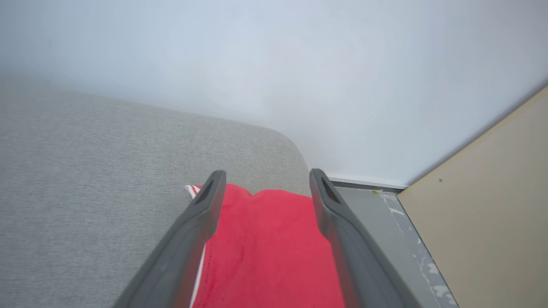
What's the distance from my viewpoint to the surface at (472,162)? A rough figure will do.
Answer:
~72 centimetres
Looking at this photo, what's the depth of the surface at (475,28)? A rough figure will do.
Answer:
~46 centimetres
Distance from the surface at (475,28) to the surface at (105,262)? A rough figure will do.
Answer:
~79 centimetres
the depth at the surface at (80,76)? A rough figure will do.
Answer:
~42 centimetres
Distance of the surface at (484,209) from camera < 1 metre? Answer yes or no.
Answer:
Yes
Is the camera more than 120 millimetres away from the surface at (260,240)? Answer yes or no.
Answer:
Yes
